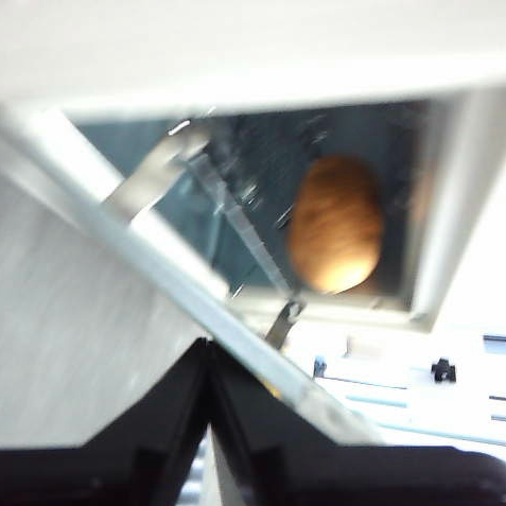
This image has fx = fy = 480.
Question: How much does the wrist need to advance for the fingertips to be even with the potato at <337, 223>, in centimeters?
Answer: 17.4 centimeters

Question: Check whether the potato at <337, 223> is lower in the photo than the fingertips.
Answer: no

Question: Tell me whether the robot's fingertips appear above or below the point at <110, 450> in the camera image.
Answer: above

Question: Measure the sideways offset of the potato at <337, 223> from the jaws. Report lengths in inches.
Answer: right by 3.1 inches

